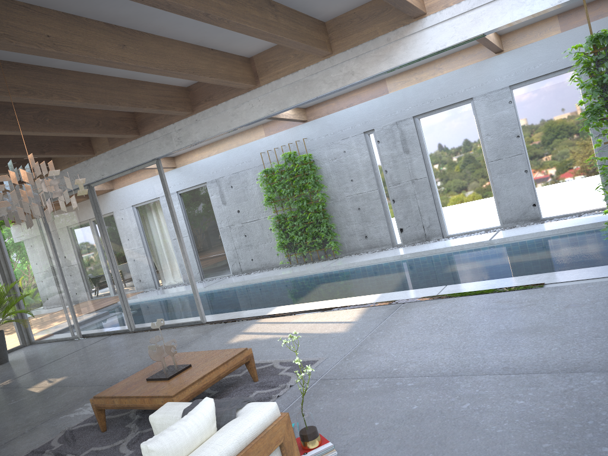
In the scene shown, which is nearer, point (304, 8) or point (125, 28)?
point (125, 28)

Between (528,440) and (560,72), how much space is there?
769cm

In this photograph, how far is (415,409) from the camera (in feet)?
12.0

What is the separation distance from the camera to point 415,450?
3131 millimetres

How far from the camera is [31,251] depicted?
10.5 meters

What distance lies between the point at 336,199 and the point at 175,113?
4955 millimetres

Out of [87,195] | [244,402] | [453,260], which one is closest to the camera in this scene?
[244,402]

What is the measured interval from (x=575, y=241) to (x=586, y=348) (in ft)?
13.7

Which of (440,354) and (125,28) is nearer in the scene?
(440,354)

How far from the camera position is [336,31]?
6.17 m

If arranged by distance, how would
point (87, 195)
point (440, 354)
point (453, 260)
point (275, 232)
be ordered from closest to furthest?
point (440, 354) → point (453, 260) → point (87, 195) → point (275, 232)

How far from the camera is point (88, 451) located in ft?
14.6

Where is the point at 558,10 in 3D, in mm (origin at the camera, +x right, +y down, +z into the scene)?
(4135, -3537, 8558)

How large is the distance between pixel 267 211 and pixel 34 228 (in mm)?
4962

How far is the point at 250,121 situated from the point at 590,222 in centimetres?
547

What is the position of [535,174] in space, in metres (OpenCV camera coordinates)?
(4.14, -0.95, 9.42)

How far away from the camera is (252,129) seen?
12.4m

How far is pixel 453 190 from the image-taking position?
10.2m

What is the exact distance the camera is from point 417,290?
6.98 metres

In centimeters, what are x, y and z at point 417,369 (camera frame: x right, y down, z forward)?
(93, 116, 433)

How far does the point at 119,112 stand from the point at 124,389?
15.3 ft

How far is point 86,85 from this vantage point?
612cm

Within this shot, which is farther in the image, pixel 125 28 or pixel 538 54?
pixel 538 54
